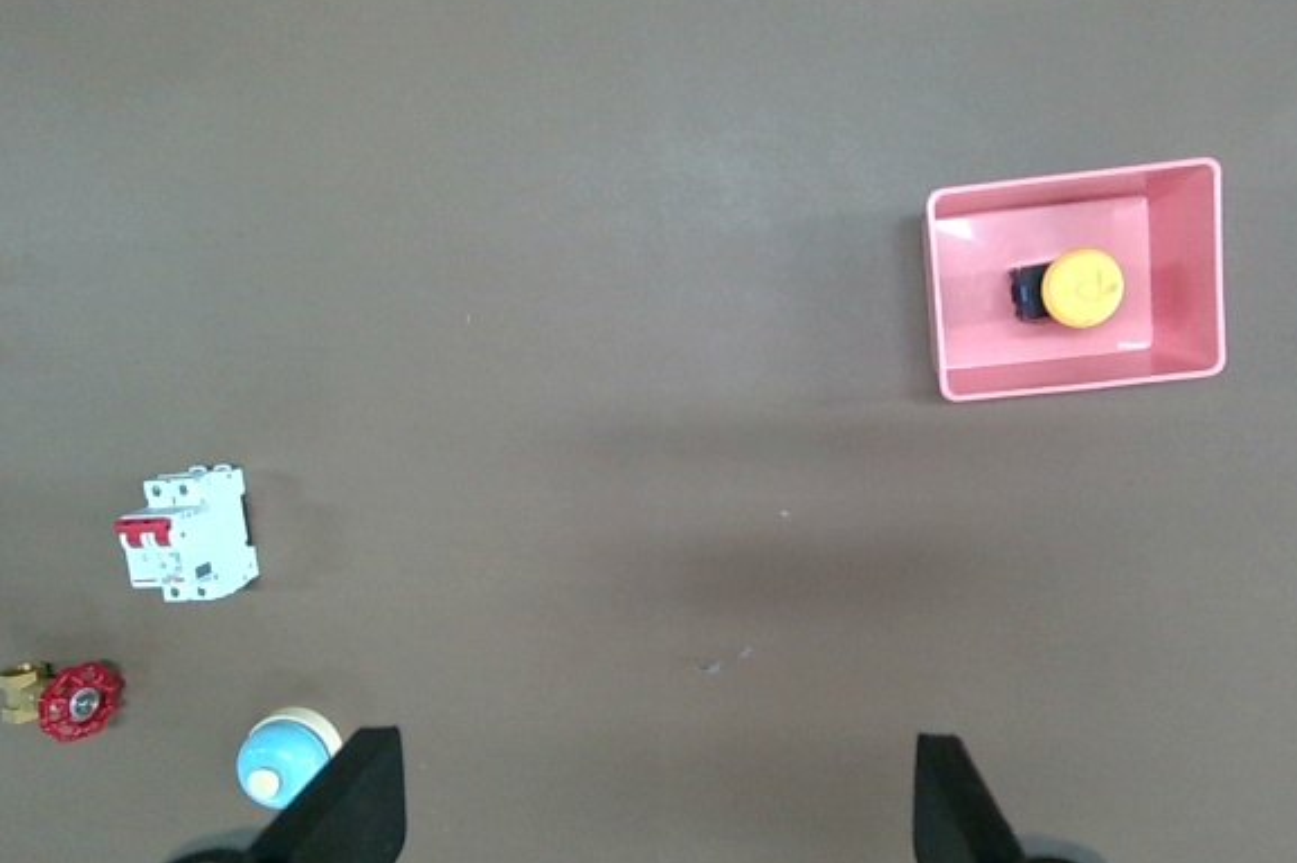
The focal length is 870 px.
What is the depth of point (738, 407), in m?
0.54
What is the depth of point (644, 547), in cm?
55.4
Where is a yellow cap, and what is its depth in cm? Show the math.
Position in the image: (1082, 288)
Endpoints: (1041, 287), (1122, 287)
Span in the image = 1122 − 1041 = 81 px
True span ≈ 4.0 cm
Distance = focal length × true span / span in the image = 870 × 4.0 / 81 = 43.0 cm
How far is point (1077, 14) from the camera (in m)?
0.48
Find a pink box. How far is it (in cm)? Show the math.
Position in the image: (1152, 216)
Endpoints: (930, 296), (1220, 265)
Span in the image = √((1220 − 930)² + (296 − 265)²) = 292 px
True span ≈ 15.1 cm
Distance = focal length × true span / span in the image = 870 × 15.1 / 292 = 45.0 cm
